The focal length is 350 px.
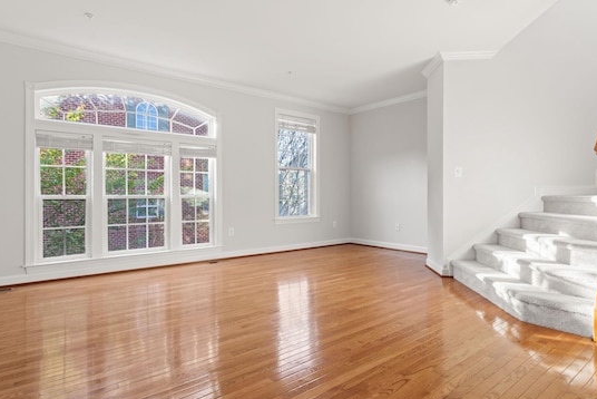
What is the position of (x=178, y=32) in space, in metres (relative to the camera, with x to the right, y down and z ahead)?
(-1.26, -1.75, 3.72)

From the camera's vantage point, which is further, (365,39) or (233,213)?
(233,213)

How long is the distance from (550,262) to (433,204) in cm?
163

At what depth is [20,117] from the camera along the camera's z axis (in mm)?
3714

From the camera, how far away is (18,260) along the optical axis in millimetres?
3672

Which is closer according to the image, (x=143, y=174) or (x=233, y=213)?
(x=143, y=174)

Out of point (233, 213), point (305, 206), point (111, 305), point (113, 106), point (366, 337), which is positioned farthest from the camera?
point (305, 206)

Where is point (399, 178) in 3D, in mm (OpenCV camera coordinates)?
(1750, -355, 6325)

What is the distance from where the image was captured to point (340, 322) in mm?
2691

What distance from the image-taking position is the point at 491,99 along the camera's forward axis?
4.38m

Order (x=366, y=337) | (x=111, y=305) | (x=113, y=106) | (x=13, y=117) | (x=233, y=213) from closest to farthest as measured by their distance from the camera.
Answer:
(x=366, y=337)
(x=111, y=305)
(x=13, y=117)
(x=113, y=106)
(x=233, y=213)

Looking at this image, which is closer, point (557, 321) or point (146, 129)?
point (557, 321)

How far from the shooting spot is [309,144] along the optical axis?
6692 millimetres

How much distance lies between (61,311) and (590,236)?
15.4 ft

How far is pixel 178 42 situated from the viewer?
13.0 ft

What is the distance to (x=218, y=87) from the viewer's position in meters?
5.29

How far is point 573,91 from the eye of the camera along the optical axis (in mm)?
4414

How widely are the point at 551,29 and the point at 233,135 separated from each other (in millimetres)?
4259

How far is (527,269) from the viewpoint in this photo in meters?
3.20

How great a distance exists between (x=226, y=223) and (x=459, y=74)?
3.68 m

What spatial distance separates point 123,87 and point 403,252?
4907mm

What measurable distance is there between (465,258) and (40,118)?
5193mm

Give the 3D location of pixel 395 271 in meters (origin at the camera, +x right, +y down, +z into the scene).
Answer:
(1.23, 0.92, 4.57)
